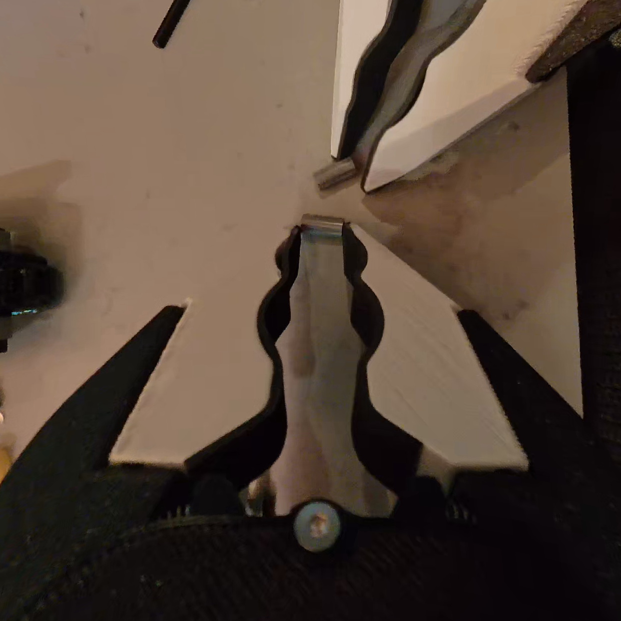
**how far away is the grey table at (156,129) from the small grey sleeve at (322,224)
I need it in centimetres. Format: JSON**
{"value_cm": 8.3}

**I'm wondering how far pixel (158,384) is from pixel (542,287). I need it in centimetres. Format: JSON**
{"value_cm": 13.1}

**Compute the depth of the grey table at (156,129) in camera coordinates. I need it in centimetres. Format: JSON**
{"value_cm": 16.4}

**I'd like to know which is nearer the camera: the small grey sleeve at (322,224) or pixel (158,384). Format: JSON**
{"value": "pixel (158,384)"}

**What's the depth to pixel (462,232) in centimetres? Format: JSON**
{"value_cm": 14.7}

